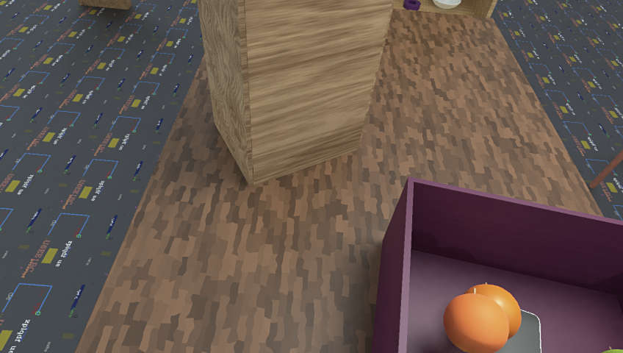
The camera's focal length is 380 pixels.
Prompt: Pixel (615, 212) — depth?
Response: Close to 1.816 m.

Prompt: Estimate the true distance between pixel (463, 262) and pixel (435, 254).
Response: About 0.048 m, straight-line.

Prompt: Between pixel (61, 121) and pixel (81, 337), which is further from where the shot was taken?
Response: It would be pixel (61, 121).

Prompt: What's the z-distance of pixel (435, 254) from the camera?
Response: That's 0.663 m.

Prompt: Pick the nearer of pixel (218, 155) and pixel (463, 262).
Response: That would be pixel (463, 262).

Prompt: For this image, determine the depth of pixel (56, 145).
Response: 1.815 m from the camera.

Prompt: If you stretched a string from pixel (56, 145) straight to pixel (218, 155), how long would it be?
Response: Roughly 1.449 m in a straight line.

